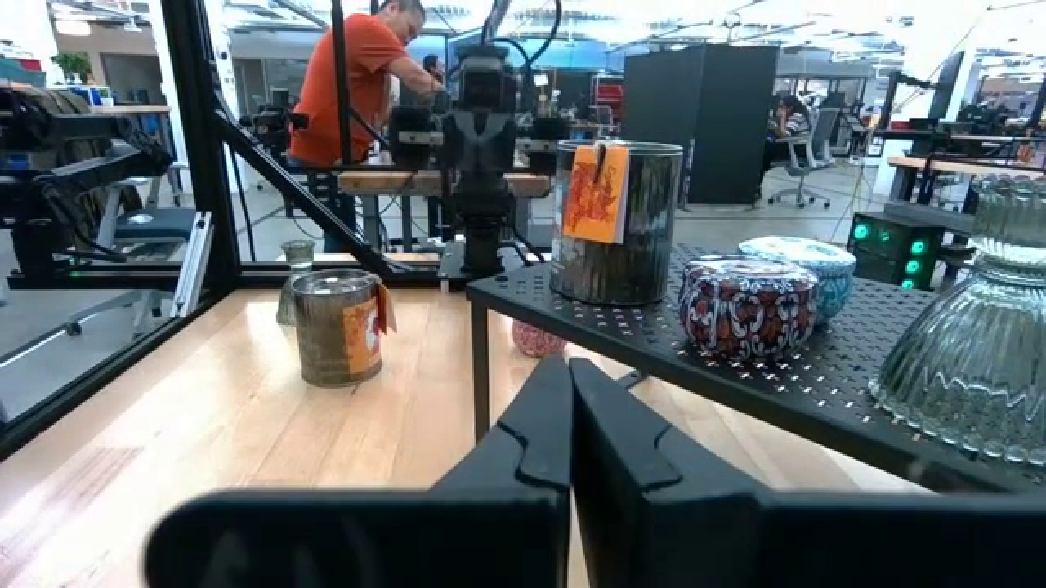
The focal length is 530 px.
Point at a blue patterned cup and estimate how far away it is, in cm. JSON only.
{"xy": [811, 253], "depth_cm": 29.1}
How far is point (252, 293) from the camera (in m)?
0.731
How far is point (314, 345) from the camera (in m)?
0.481
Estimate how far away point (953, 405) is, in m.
0.195
